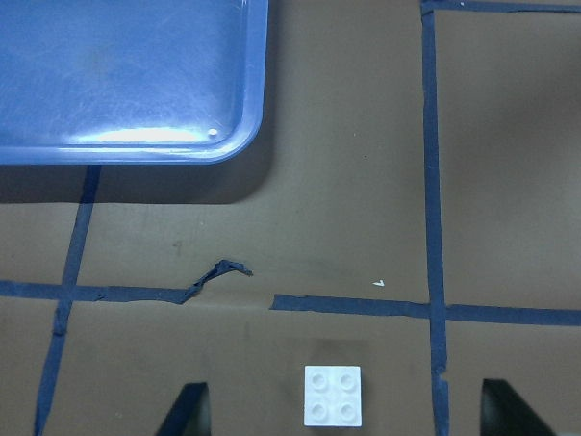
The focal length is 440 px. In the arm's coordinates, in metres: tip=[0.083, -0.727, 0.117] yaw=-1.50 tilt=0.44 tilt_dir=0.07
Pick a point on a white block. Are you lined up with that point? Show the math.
White block: at (332, 387)
Going straight down, the gripper lands at: (333, 394)
Gap right in the picture ≈ 0.000 m
Gap up in the picture ≈ 0.004 m
Picture right, in the arm's axes = (cos(yaw), sin(yaw)) = (cos(-1.50), sin(-1.50)) = (0.071, -0.997)
Picture up, in the arm's axes = (-sin(yaw), cos(yaw)) = (0.997, 0.071)
Move = gap right × picture right + gap up × picture up = 0.000 × (0.071, -0.997) + 0.004 × (0.997, 0.071) = (0.004, 0.000) m
Target = tip + move = (0.083, -0.727) + (0.004, 0.000) = (0.087, -0.727) m
Distance to move = √(0.004² + 0.000²) = 0.004 m
Lined up (within 0.02 m)? 0.004 < 0.02, so yes
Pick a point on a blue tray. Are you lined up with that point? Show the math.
Blue tray: at (110, 81)
Going straight down, the gripper lands at: (333, 394)
Gap right in the picture ≈ -0.162 m
Gap up in the picture ≈ 0.225 m
Picture right, in the arm's axes = (cos(yaw), sin(yaw)) = (cos(-1.50), sin(-1.50)) = (0.071, -0.997)
Picture up, in the arm's axes = (-sin(yaw), cos(yaw)) = (0.997, 0.071)
Move = gap right × picture right + gap up × picture up = -0.162 × (0.071, -0.997) + 0.225 × (0.997, 0.071) = (0.213, 0.177) m
Target = tip + move = (0.083, -0.727) + (0.213, 0.177) = (0.296, -0.550) m
Distance to move = √(0.213² + 0.177²) = 0.277 m
Lined up (within 0.02 m)? 0.277 ≥ 0.02, so no
